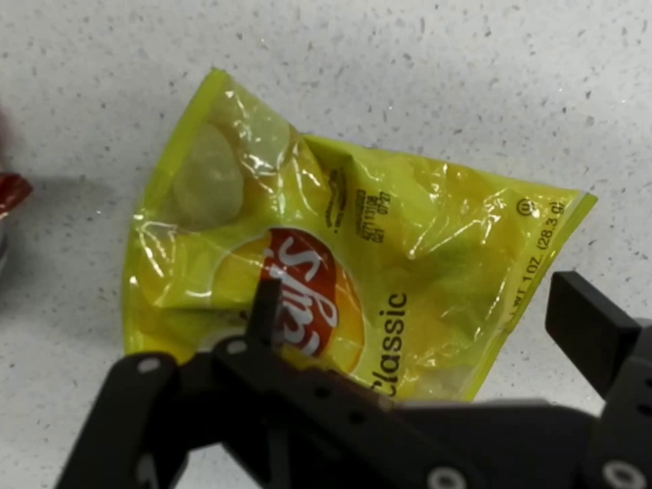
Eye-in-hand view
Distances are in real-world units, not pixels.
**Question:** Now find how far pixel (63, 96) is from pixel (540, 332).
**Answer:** 22.3 centimeters

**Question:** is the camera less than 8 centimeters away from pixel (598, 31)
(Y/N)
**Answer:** N

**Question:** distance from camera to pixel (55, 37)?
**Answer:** 17.7 centimeters

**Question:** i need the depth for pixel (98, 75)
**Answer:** 18.2 centimeters

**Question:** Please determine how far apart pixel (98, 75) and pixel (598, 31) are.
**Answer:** 18.1 centimeters

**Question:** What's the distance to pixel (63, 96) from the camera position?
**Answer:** 18.5 centimeters

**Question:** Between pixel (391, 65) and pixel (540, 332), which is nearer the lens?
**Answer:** pixel (391, 65)

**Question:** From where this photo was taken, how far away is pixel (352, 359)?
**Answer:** 17.3 centimeters

